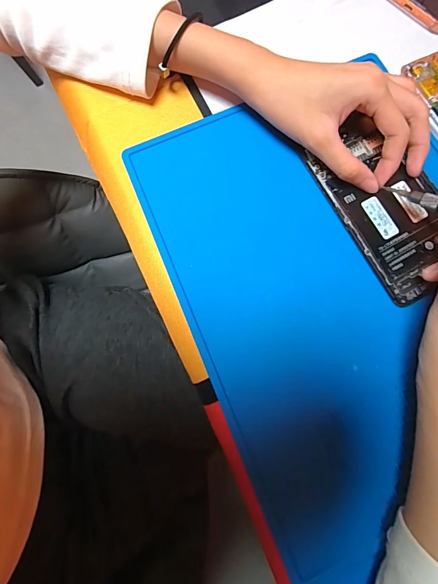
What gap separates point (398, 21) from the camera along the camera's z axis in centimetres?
24.5

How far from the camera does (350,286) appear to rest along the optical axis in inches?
9.38

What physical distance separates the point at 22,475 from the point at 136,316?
0.173 meters

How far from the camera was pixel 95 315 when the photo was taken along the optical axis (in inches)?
16.49

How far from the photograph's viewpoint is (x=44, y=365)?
41.9 centimetres

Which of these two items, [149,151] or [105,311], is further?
[105,311]

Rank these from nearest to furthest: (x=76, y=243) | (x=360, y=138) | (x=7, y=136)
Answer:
(x=360, y=138), (x=76, y=243), (x=7, y=136)

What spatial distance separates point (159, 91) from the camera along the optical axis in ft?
0.806

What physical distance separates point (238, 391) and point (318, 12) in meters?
0.317

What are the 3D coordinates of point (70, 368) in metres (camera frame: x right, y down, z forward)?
(-0.158, 0.068, 0.404)

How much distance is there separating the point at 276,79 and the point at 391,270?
0.151m

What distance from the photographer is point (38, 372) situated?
1.391ft

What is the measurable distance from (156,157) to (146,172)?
0.015 meters

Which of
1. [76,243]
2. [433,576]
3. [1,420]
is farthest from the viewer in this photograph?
[76,243]

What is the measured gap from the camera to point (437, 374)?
0.184 m

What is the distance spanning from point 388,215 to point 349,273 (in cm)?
5.2

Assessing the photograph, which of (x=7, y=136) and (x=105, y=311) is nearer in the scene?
(x=105, y=311)

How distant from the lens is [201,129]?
0.796 feet

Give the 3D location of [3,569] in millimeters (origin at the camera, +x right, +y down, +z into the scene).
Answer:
(-188, 225, 383)

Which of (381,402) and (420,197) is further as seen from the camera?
(381,402)

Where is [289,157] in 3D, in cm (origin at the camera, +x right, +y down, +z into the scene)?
(5.4, -10.7, 24.0)

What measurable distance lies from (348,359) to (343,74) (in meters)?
0.184

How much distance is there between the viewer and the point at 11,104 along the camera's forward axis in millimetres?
1076
